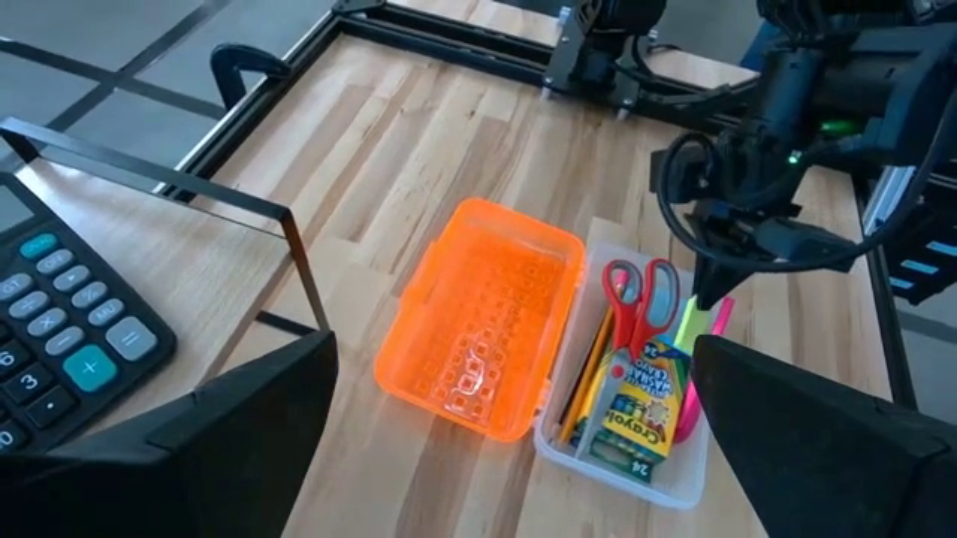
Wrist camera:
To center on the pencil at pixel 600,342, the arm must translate right.
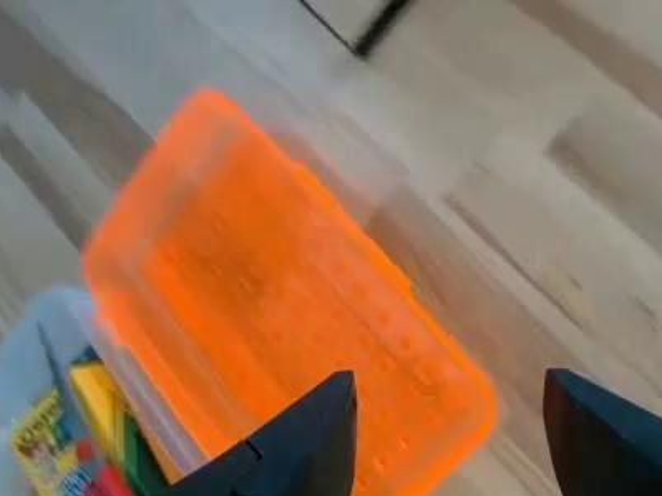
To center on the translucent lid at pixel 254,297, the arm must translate left.
